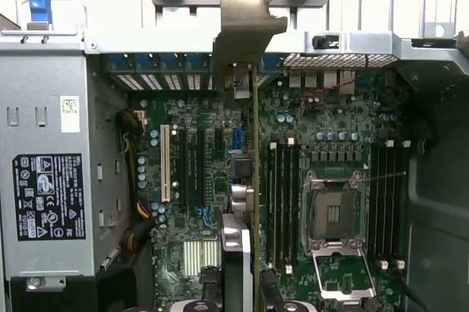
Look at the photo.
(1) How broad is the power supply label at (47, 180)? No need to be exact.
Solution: 0.05m
